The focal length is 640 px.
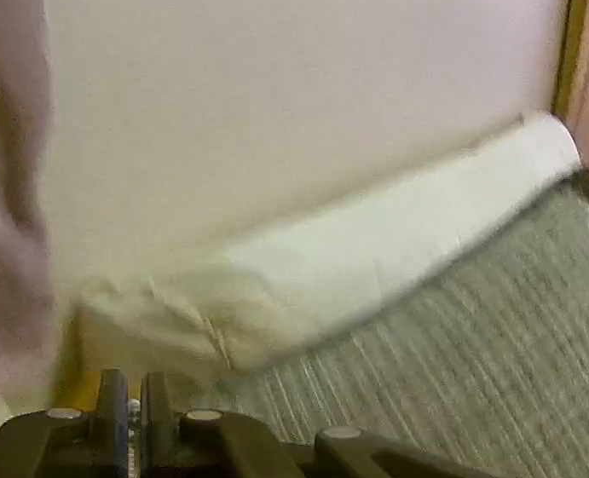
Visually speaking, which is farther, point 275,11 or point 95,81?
point 275,11

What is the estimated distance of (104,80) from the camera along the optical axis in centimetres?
44.1

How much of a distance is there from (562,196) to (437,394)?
204mm

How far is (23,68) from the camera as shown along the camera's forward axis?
31.9 centimetres

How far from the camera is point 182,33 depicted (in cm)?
49.6

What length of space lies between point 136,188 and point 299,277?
0.152 m

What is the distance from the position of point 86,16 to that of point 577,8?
182.0cm

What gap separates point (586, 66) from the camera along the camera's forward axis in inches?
73.22

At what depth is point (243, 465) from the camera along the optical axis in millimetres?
85

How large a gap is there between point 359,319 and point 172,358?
0.145 m

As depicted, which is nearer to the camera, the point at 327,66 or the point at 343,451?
the point at 343,451

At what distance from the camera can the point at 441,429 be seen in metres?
0.396

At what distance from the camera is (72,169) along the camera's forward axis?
44.3 cm

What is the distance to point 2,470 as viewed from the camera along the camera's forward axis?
0.244 ft

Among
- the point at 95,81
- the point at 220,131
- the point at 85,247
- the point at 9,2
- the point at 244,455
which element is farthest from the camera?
the point at 220,131

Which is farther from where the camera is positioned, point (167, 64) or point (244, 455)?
point (167, 64)

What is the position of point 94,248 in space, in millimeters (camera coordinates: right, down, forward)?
(-160, 8, 489)

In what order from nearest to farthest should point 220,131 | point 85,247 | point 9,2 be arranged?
point 9,2
point 85,247
point 220,131

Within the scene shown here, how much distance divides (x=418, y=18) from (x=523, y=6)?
671mm

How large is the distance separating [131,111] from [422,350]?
284mm

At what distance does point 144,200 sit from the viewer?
52.0 centimetres

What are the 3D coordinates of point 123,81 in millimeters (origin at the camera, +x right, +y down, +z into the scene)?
(-127, -121, 457)

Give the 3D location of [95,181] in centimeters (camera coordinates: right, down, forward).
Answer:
(-15.2, -4.4, 46.7)
